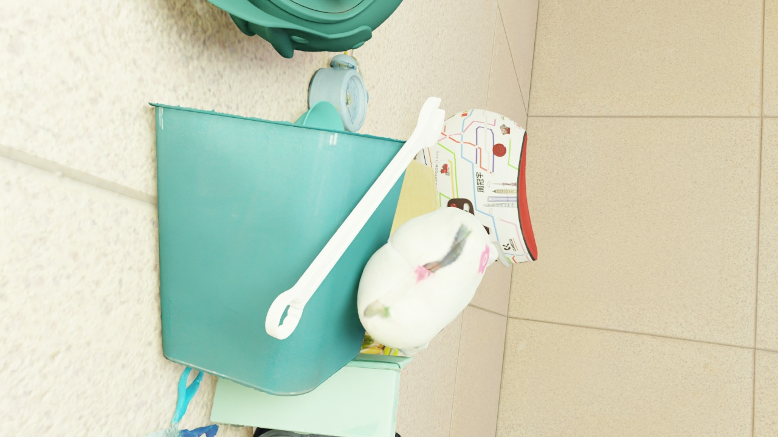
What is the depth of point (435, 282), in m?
0.467
